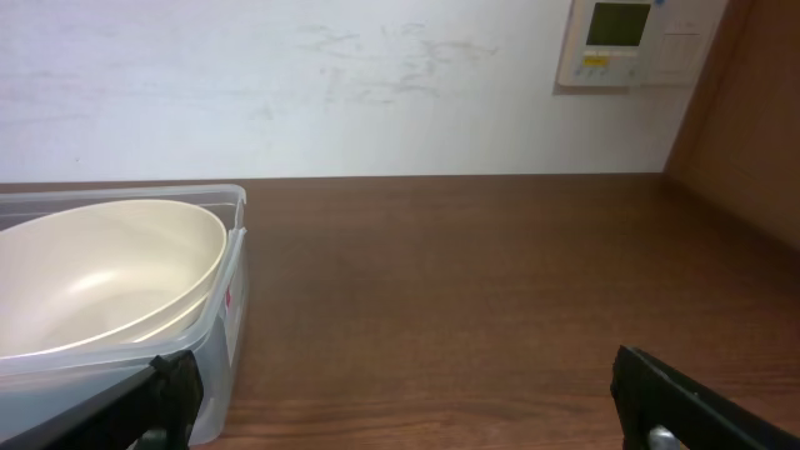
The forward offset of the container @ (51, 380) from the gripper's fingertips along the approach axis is 64mm.
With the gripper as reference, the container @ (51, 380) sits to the left.
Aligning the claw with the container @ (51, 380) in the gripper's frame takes 157mm left and 70mm down.
